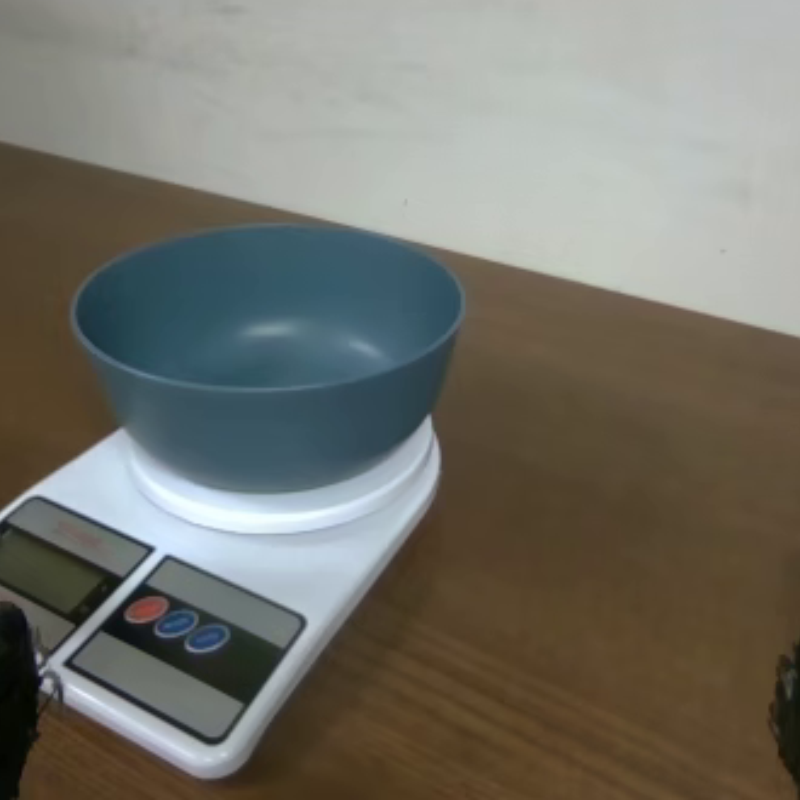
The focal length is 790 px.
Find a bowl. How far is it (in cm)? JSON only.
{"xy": [267, 330], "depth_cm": 42.4}
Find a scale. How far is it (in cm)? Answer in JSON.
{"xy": [187, 585], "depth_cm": 30.4}
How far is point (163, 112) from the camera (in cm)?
76.3
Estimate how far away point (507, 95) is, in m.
0.606
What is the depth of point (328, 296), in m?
0.423
